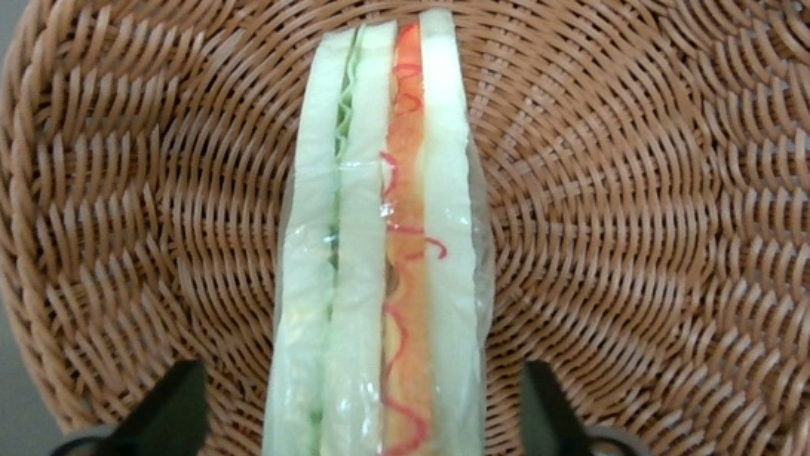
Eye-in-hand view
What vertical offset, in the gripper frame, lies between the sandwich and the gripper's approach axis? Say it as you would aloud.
up by three centimetres
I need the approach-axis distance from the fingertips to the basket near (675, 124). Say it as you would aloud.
six centimetres
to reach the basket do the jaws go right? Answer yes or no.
yes
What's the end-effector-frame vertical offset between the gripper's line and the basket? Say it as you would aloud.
up by seven centimetres
